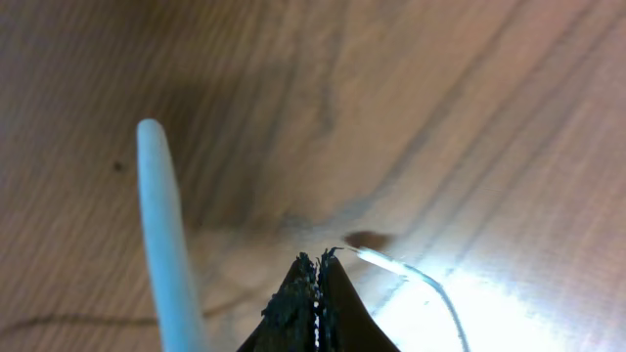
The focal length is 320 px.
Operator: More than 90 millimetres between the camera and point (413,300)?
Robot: yes
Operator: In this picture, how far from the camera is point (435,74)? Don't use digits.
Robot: one hundred fifty-two millimetres
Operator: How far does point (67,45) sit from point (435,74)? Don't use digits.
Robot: one hundred seventy-eight millimetres
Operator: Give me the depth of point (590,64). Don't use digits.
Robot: one hundred fifty-two millimetres
